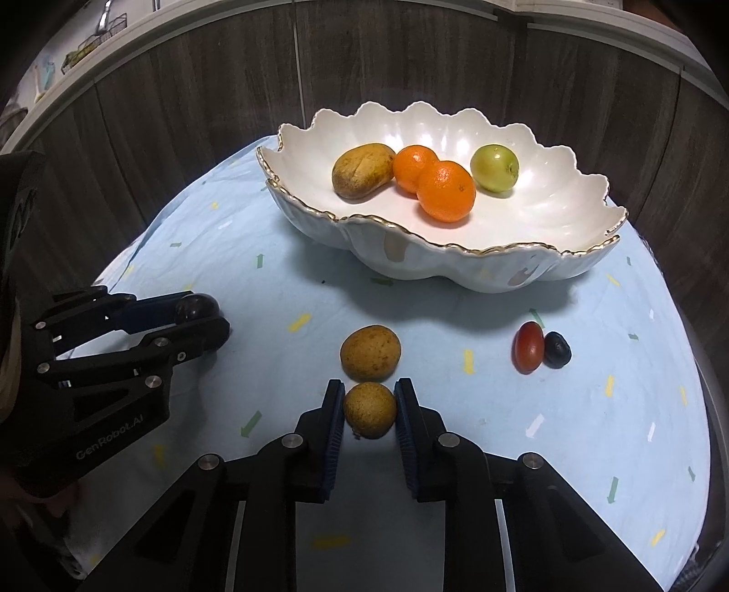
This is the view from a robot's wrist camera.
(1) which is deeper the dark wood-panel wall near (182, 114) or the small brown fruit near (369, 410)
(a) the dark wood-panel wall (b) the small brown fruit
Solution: a
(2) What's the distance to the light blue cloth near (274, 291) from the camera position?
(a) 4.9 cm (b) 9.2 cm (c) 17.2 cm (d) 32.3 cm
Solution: c
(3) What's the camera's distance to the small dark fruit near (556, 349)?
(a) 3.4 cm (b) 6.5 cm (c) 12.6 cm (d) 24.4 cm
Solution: c
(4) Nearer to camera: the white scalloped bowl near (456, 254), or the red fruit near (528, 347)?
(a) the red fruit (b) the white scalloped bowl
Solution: b
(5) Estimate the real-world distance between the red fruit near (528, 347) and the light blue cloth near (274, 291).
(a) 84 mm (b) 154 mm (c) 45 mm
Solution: b
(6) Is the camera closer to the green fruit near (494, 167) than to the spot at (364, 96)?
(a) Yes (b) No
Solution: a
